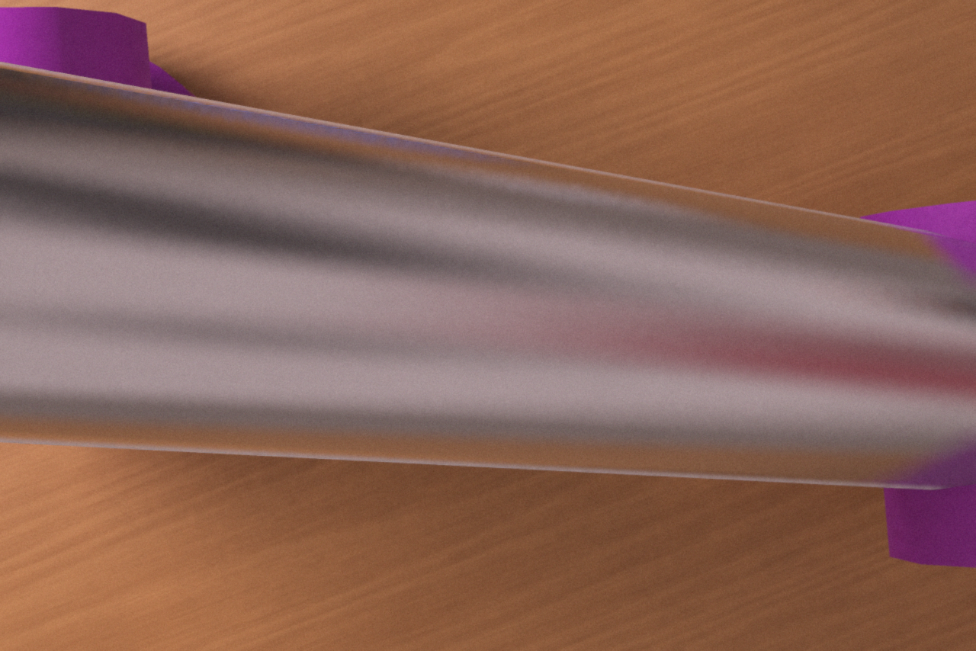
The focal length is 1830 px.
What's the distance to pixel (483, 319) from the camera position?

approx. 36.1 centimetres

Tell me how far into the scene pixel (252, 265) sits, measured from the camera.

approx. 32.9 centimetres

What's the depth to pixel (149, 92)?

approx. 34.3 centimetres

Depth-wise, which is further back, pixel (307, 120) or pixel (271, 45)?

pixel (271, 45)

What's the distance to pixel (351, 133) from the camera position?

approx. 36.2 centimetres

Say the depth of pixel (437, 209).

approx. 35.8 centimetres

